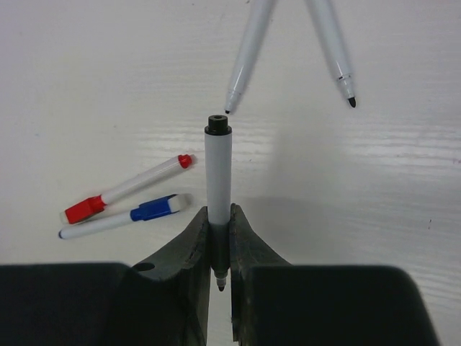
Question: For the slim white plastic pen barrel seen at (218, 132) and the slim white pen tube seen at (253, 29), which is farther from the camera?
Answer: slim white pen tube

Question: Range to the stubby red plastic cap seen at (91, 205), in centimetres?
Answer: 20.0

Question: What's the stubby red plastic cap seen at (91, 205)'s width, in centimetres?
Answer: 1.2

